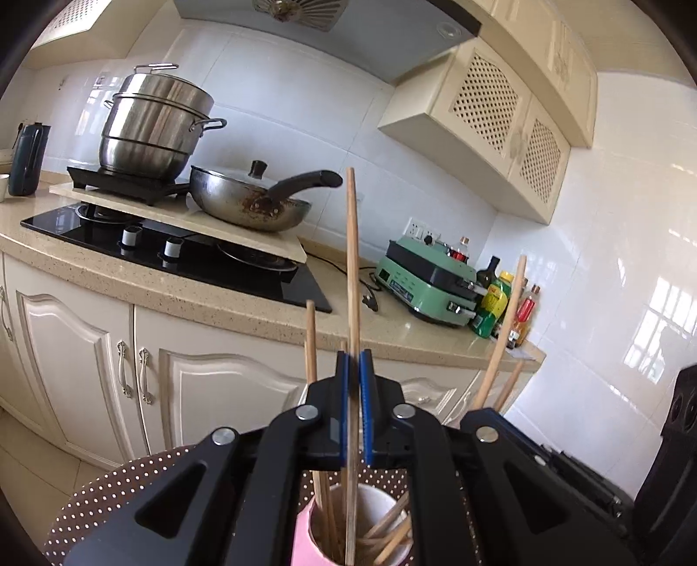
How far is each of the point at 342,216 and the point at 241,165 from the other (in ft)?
1.336

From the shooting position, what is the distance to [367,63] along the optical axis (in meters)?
0.684

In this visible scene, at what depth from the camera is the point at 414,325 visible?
657 mm

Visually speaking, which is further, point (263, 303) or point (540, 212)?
point (540, 212)

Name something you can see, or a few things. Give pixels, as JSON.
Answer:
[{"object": "pink cup", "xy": [305, 540]}]

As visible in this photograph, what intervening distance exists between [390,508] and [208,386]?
0.391 meters

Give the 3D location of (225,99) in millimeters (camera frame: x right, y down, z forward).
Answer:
(-417, -637, 652)

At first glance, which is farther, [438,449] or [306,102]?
[306,102]

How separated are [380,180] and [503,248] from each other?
0.673 metres

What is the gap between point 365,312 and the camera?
1.960 ft

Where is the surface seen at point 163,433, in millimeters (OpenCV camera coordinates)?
(-414, 315, 424)

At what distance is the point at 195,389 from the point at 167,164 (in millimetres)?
488

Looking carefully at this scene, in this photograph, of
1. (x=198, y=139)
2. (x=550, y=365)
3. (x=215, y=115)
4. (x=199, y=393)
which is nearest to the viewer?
(x=199, y=393)

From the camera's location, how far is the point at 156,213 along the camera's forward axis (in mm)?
386

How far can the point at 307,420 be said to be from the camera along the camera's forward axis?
0.246 ft

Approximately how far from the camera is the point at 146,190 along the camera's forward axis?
0.396m

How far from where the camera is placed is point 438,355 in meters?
0.554

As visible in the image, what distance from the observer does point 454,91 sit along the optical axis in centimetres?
57.1
